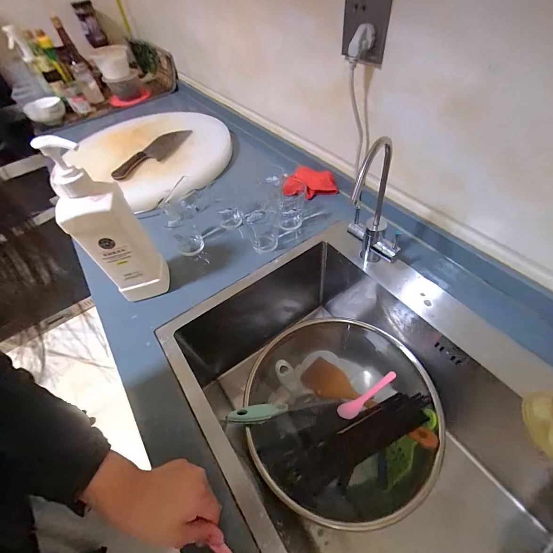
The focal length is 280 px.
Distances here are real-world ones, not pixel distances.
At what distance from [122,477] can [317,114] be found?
826mm

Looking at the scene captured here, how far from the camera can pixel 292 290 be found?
793 mm

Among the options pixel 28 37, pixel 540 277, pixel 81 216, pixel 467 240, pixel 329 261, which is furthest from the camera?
pixel 28 37

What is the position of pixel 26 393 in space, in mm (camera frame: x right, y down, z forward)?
(-266, 124, 300)

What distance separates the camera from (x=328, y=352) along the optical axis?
24.58 inches

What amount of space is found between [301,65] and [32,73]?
3.735ft

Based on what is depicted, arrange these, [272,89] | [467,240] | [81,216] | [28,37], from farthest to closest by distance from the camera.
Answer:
[28,37], [272,89], [467,240], [81,216]

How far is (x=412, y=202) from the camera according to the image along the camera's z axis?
1.796ft

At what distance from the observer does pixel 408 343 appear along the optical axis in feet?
1.784

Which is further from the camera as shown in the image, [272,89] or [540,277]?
[272,89]

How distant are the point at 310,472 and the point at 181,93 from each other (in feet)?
4.629

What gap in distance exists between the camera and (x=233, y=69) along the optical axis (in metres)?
0.894

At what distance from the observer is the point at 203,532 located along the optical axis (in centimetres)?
30.3

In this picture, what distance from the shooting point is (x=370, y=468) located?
0.508 metres

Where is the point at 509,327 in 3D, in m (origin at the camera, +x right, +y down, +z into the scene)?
(0.433, 0.094, 0.524)

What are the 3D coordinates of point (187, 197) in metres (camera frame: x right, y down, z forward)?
(-0.224, -0.198, 0.709)

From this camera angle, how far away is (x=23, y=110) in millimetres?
1132

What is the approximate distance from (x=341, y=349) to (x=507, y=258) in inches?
13.32

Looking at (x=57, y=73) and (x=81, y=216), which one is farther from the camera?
(x=57, y=73)

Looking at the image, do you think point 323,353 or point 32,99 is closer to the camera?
point 323,353

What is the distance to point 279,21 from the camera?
586 millimetres

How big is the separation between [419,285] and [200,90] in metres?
1.073

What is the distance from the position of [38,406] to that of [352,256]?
519mm
